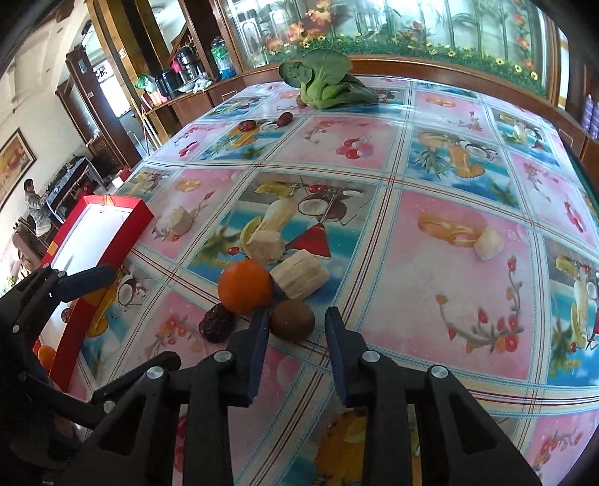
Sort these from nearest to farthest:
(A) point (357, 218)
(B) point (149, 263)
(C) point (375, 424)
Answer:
(C) point (375, 424), (A) point (357, 218), (B) point (149, 263)

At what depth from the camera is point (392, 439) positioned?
41 mm

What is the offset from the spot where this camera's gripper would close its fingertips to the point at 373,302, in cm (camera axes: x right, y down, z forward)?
(4.4, -0.7, 0.0)

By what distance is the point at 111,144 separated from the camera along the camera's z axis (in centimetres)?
235.9

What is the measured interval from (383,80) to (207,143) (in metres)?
0.360

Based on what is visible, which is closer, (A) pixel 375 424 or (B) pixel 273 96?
(A) pixel 375 424

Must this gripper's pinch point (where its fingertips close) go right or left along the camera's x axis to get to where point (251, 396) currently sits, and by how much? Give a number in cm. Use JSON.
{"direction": "left", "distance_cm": 1.7}

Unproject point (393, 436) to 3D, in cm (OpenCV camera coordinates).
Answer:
(2.5, 4.8, 4.2)

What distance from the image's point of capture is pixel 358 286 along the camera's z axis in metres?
0.138

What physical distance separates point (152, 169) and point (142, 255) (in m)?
0.217

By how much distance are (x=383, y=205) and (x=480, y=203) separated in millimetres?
93

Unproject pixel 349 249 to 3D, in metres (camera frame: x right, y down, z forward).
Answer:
(0.036, -0.002, 0.155)

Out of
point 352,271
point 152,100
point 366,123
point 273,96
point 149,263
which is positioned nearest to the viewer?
point 352,271

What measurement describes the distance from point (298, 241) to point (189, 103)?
5.249 feet

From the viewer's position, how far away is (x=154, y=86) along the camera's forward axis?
1.192m

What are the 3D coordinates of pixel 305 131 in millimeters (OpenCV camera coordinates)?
(11, -162, 277)

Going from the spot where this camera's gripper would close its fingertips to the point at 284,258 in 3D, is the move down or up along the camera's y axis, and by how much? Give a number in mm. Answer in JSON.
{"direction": "up", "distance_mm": 32}

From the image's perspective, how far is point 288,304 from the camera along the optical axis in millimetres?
119

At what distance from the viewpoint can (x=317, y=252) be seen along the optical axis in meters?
0.159

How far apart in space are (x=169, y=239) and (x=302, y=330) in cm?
17.3

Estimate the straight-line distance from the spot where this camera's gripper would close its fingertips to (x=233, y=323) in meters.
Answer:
0.043

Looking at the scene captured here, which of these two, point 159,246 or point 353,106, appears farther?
point 353,106

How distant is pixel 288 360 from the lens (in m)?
0.121

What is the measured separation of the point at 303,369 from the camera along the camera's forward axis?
0.380 feet

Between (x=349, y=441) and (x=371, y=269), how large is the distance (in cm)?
10.5

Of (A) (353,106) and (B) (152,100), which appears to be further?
(B) (152,100)

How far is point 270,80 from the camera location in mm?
1060
